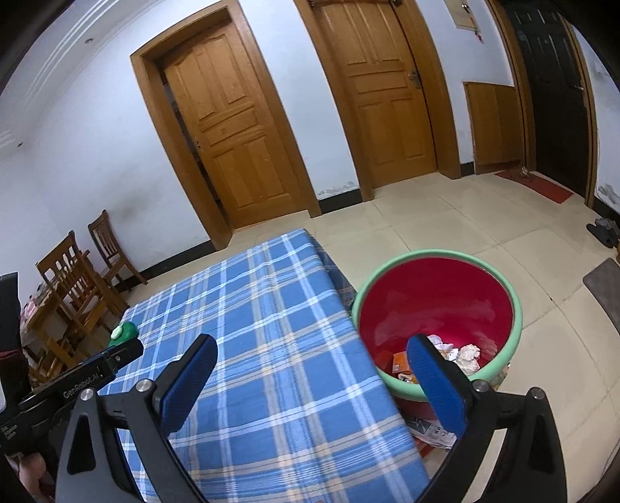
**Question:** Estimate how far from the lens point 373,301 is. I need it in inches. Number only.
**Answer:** 14.7

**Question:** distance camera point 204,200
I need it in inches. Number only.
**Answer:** 72.5

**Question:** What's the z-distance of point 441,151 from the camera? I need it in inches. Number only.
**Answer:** 68.9

